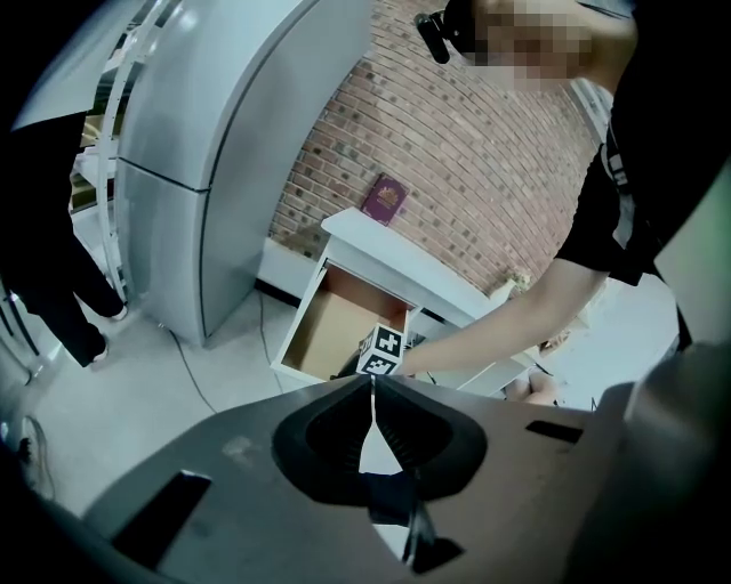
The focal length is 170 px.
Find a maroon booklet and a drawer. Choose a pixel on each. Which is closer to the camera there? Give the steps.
Maroon booklet: at (386, 200), depth ≈ 78.1 cm
Drawer: at (332, 325), depth ≈ 49.9 cm
Compare the depths: 49.9 < 78.1
Closer: drawer
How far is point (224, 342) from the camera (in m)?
0.665
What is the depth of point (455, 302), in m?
0.443
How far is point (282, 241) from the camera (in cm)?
92.2
